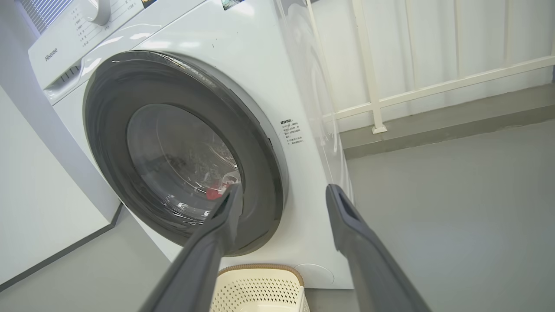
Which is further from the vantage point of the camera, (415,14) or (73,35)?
(415,14)

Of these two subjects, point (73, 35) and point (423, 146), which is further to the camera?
point (423, 146)

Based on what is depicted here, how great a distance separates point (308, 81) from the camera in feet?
1.31

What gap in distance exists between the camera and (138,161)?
1.717 ft

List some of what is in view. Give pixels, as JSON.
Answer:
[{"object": "pale wall panel", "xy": [34, 195]}]

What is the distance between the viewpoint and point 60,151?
4.733 ft

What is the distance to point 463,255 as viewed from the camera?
541 mm

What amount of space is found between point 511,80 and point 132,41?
1618mm

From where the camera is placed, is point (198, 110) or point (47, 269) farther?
point (47, 269)

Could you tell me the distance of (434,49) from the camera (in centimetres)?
100.8

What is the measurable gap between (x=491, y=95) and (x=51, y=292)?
268.3cm

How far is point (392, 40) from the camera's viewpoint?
104.5 centimetres

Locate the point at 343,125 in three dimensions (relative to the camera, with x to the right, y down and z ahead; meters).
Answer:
(0.413, -0.290, 1.321)

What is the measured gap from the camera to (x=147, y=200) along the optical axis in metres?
0.55

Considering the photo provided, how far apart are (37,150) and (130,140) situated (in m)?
1.47

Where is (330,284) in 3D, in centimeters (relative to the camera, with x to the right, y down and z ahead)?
(14.1, 29.7, 55.5)

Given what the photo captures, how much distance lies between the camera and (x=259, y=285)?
1.991 feet

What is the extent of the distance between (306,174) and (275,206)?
8.3 cm
